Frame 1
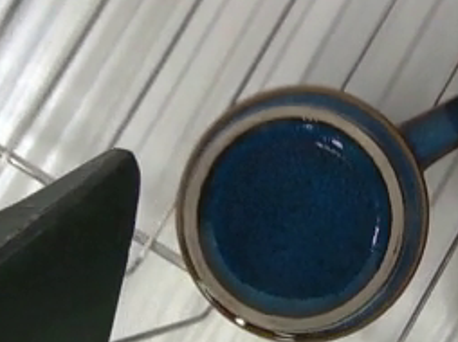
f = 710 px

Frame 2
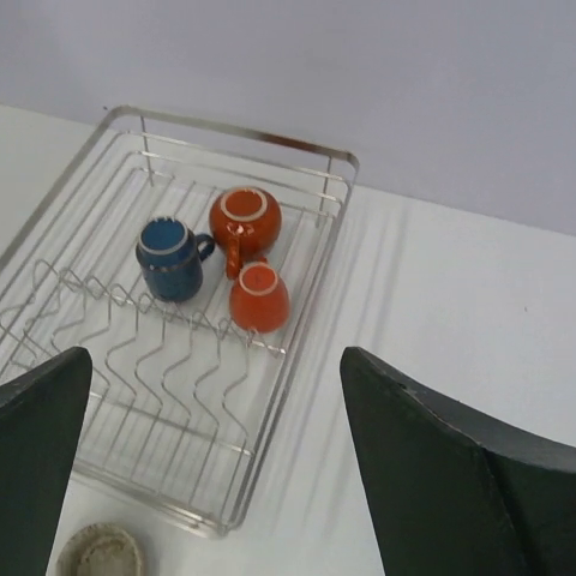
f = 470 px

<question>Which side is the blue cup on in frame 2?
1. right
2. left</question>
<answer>2. left</answer>
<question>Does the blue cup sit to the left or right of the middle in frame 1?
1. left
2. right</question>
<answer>2. right</answer>
